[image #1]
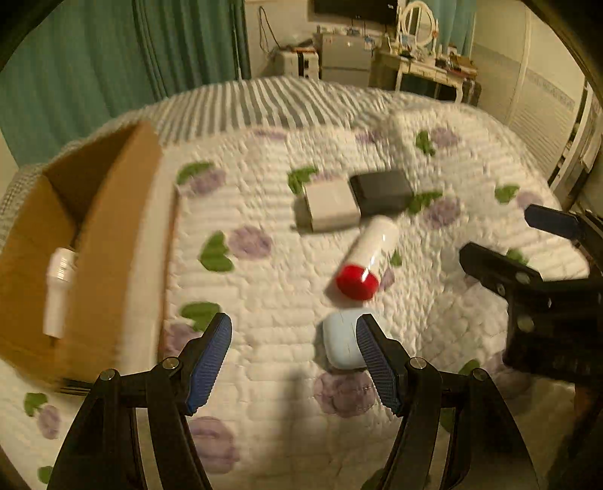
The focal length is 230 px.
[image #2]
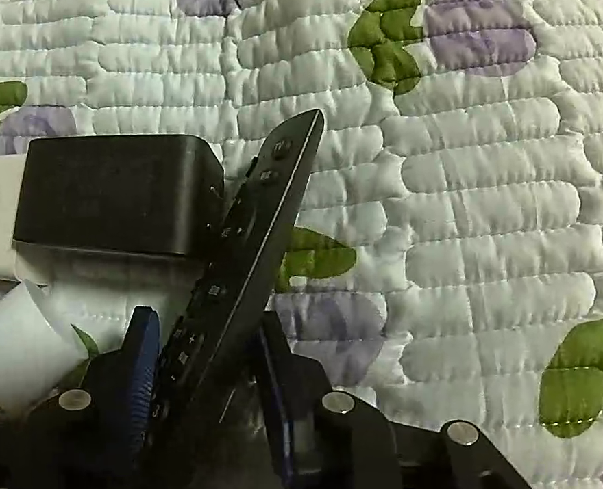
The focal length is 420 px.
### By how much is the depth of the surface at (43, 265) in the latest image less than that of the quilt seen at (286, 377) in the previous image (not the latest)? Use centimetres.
2.3 centimeters.

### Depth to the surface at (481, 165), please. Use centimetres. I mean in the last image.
12.2 centimeters.

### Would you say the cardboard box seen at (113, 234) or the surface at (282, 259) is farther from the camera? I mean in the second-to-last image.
The surface at (282, 259).

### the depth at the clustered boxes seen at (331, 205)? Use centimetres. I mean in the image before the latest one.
22.8 centimeters.

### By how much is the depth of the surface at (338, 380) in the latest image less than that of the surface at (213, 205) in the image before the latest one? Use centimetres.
12.5 centimeters.

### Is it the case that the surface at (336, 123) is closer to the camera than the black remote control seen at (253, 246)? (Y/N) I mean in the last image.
N.

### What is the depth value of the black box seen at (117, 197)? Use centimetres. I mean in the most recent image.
11.7 centimeters.

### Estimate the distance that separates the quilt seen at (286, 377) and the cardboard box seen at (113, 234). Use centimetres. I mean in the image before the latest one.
15.4 centimeters.

